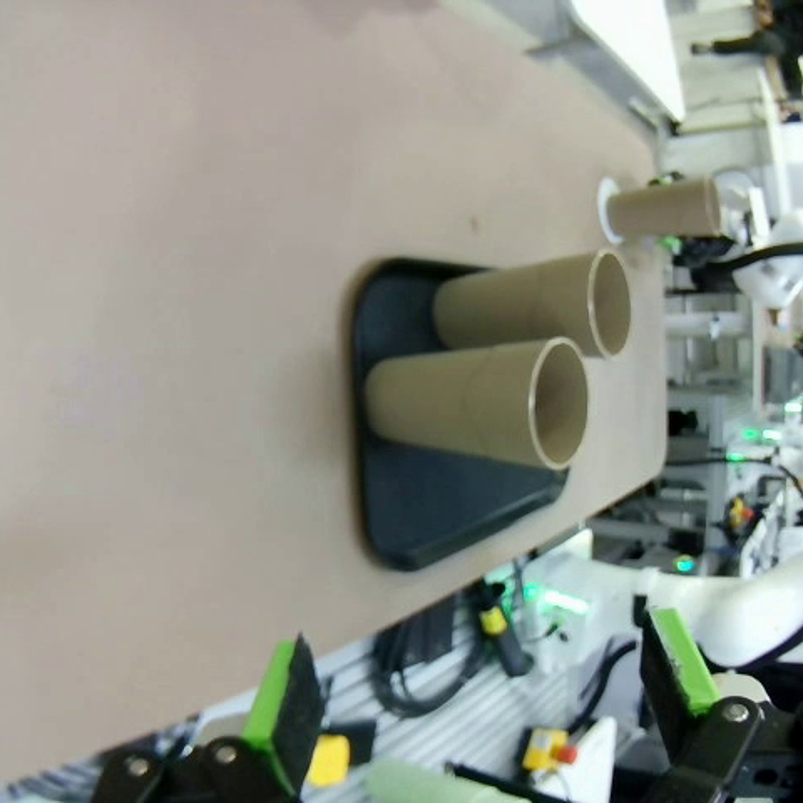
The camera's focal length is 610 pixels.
<question>How far does the cup at (499,402) extend at its longest?</question>
<answer>16.5 centimetres</answer>
<question>The cup at (499,402) width?</question>
<answer>7.3 centimetres</answer>
